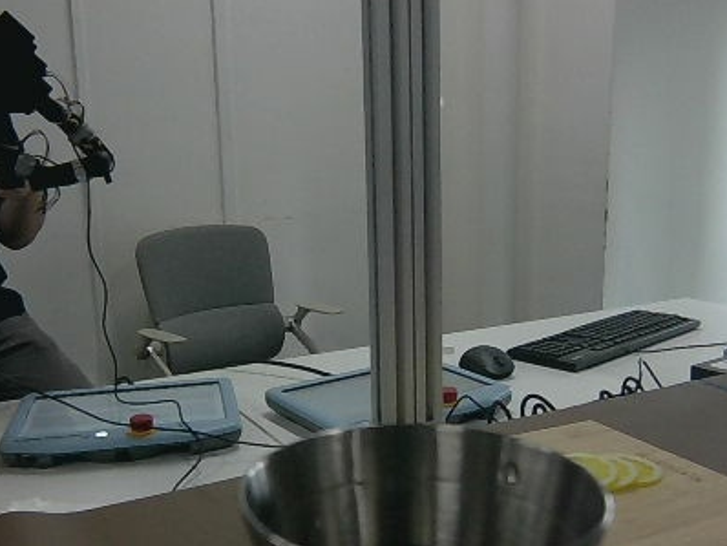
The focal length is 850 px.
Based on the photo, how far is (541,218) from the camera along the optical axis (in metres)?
2.77

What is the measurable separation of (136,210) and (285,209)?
502 mm

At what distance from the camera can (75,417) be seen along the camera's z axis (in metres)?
1.11

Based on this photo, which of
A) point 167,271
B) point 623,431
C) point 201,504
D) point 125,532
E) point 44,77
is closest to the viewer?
point 125,532

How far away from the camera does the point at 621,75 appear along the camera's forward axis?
252.2 centimetres

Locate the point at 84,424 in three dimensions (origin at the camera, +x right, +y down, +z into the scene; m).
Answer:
(-0.361, 0.196, 1.082)

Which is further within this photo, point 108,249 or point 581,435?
point 108,249

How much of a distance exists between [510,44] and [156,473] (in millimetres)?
2164

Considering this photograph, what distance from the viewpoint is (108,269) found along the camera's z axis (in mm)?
2543

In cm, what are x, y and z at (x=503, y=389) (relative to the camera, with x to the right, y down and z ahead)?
(19.6, 16.5, 119.2)

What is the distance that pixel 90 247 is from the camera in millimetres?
2505

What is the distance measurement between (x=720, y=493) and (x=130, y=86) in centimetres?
221.0

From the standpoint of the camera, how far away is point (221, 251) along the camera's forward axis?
99.12 inches

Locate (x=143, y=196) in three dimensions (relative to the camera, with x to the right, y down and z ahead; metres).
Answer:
(-0.665, -0.231, 2.566)

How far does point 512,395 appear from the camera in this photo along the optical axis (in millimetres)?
1199

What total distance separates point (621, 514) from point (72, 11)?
2237mm

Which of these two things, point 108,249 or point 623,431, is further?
point 108,249

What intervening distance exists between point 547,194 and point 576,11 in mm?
548

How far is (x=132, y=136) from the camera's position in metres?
2.52

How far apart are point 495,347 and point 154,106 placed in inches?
57.70

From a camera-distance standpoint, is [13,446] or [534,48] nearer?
[13,446]

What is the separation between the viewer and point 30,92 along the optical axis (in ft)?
3.79

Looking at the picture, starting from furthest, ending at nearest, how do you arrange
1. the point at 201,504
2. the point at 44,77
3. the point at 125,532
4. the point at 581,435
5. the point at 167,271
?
the point at 167,271, the point at 44,77, the point at 581,435, the point at 201,504, the point at 125,532
